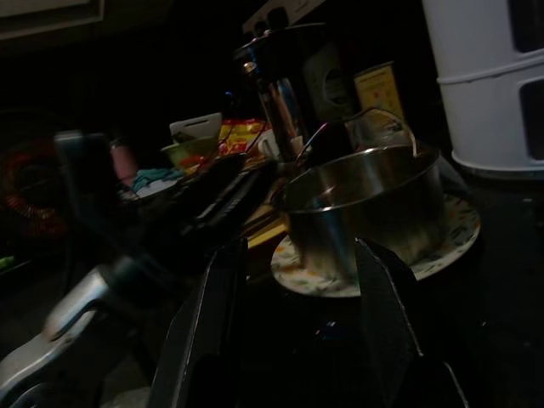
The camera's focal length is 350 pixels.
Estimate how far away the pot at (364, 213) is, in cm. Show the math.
Real span ≈ 12.9 cm
Endpoints: (289, 235), (441, 191)
Span in the image = √((441 - 289)² + (235 - 191)²) = 158 px
Depth = focal length · real span / span in the image = 350 · 12.9 / 158 = 28.6 cm
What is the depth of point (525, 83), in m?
0.309
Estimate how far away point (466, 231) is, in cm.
26.9
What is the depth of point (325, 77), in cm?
58.9
